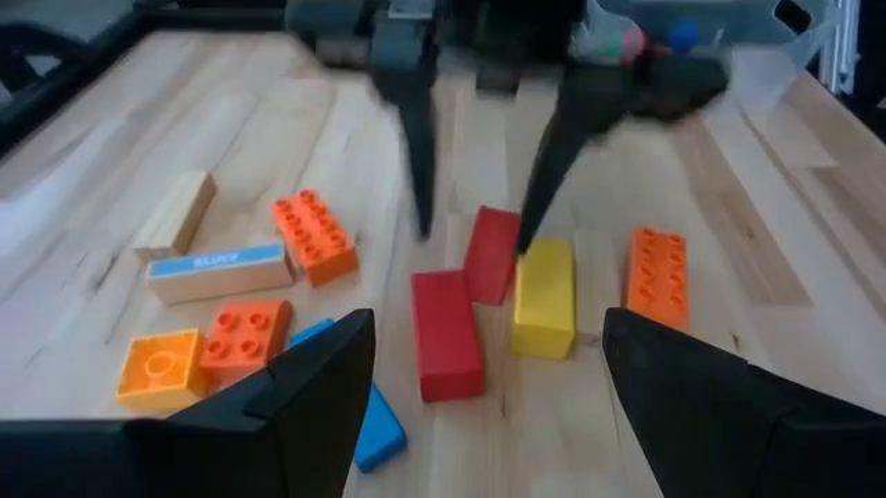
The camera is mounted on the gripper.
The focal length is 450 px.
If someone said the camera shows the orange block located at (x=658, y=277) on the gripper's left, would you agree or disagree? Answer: disagree
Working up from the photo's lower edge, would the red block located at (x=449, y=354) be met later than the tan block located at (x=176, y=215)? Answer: no
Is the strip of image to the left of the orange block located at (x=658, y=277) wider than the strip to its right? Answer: yes
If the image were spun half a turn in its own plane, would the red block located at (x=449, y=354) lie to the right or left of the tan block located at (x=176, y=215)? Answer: left
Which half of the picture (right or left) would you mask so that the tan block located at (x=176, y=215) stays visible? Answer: right
